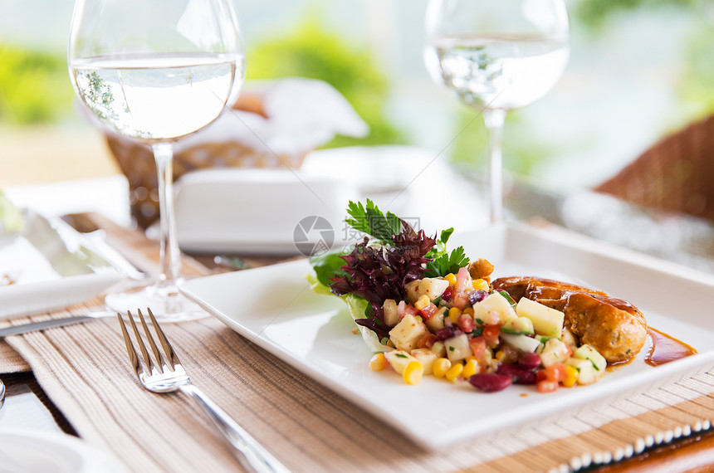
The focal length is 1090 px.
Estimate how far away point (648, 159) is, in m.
1.39
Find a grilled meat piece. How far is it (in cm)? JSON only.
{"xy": [586, 314], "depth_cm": 65.5}
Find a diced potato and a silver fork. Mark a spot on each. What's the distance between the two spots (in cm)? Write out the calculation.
Diced potato: pixel (541, 317), depth ≈ 63.7 cm
Silver fork: pixel (181, 382), depth ≈ 65.3 cm
Difference across the image ≈ 21.7 cm
Depth difference = 65.3 − 63.7 = 1.6 cm
Total distance = √(difference across the image² + depth difference²) = √(21.7² + 1.6²) = 21.8 cm
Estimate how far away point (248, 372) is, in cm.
67.3
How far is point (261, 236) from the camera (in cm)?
93.8
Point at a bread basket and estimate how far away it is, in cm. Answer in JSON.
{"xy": [244, 138], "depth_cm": 110.5}
